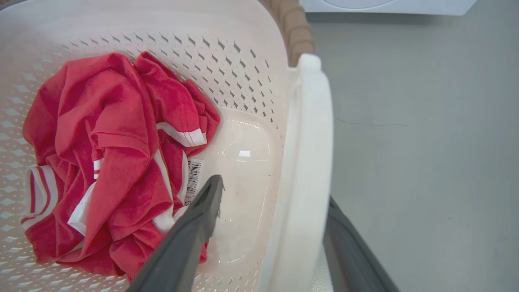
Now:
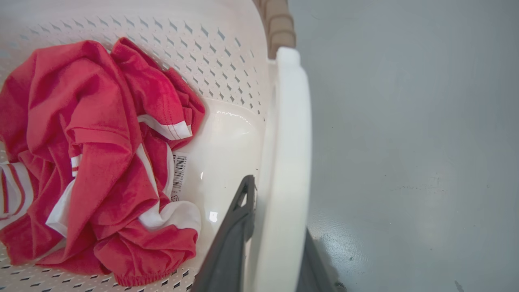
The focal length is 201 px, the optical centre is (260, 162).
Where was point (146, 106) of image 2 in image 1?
moved
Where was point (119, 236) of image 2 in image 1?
moved
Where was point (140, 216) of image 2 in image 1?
moved
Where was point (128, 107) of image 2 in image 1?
moved
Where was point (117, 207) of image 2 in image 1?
moved
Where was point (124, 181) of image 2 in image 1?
moved
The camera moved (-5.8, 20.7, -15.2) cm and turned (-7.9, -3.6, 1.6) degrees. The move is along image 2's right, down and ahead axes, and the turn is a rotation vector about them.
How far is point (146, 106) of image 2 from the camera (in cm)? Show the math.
Match in image 1: it moved, so can't triangulate
Depth by eye ≈ 17.0 cm
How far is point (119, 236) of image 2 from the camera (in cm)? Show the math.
Match in image 1: it moved, so can't triangulate
Depth by eye ≈ 15.2 cm
